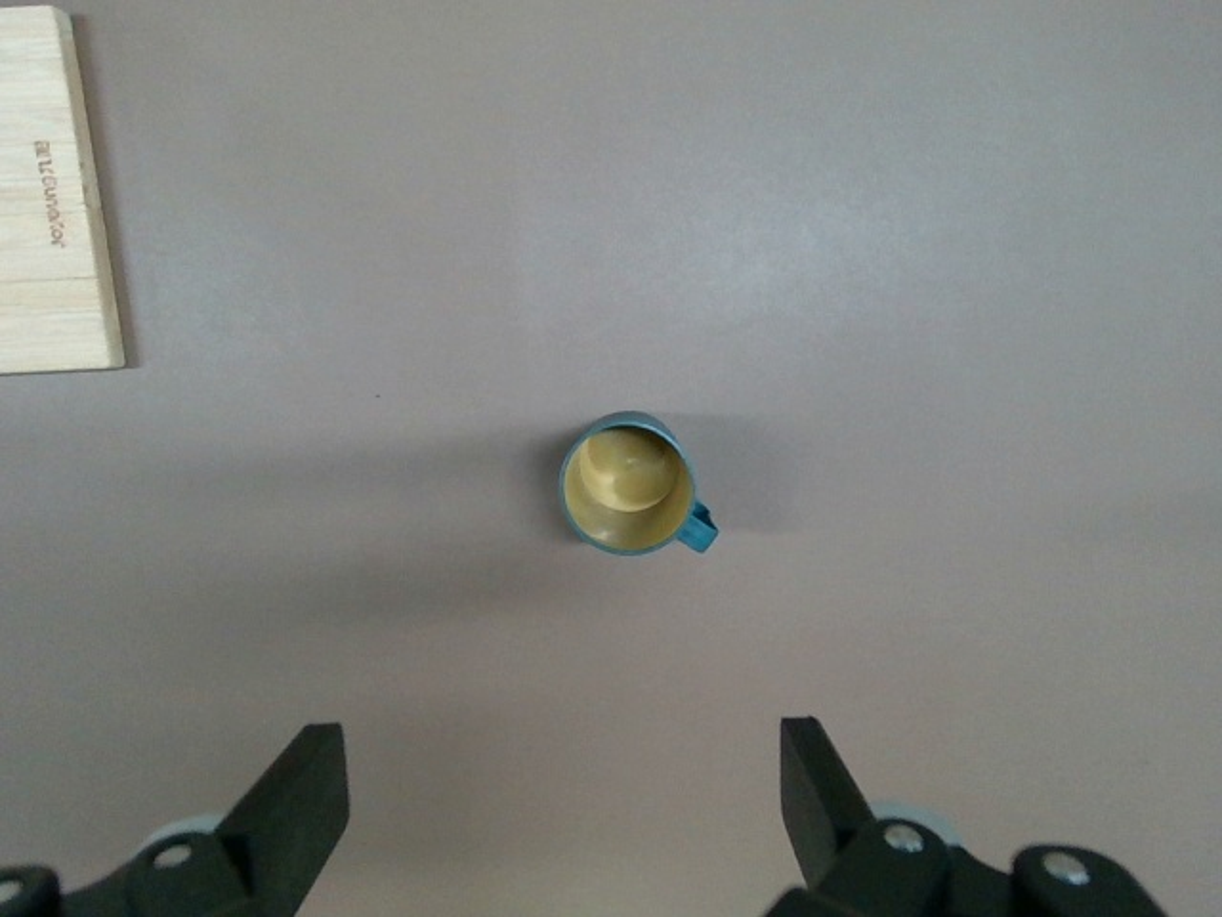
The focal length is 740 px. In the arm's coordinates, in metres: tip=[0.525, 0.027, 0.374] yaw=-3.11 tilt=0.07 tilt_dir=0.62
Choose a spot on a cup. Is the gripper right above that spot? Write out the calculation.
Cup: at (631, 501)
Spot straight below the gripper: (626, 462)
Gap right in the picture ≈ 0.003 m
Gap up in the picture ≈ -0.028 m
Picture right, in the arm's axes = (cos(yaw), sin(yaw)) = (cos(-3.11), sin(-3.11)) = (-1.000, -0.032)
Picture up, in the arm's axes = (-sin(yaw), cos(yaw)) = (0.032, -1.000)
Move = gap right × picture right + gap up × picture up = 0.003 × (-1.000, -0.032) + (-0.028) × (0.032, -1.000) = (-0.004, 0.028) m
New position = tip + move = (0.525, 0.027) + (-0.004, 0.028) = (0.521, 0.055) m
Distance to move = √((-0.004)² + 0.028²) = 0.028 m
Lined up (within 0.02 m)? 0.028 ≥ 0.02, so no
